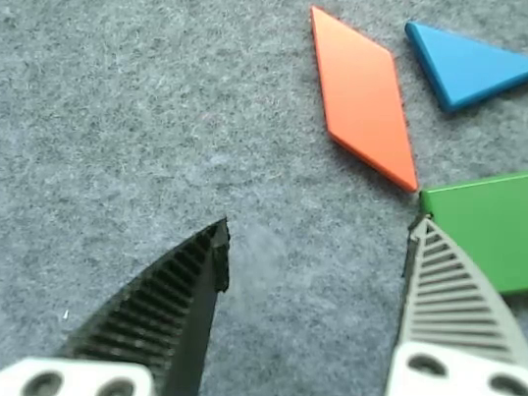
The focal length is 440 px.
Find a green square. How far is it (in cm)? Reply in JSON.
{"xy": [499, 227], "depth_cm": 13.3}
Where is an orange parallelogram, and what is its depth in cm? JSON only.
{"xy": [363, 97], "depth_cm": 14.8}
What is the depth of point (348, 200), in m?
0.15
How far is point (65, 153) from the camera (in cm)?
17.6
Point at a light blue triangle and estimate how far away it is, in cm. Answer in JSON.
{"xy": [469, 64], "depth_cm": 14.5}
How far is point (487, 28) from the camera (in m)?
0.15
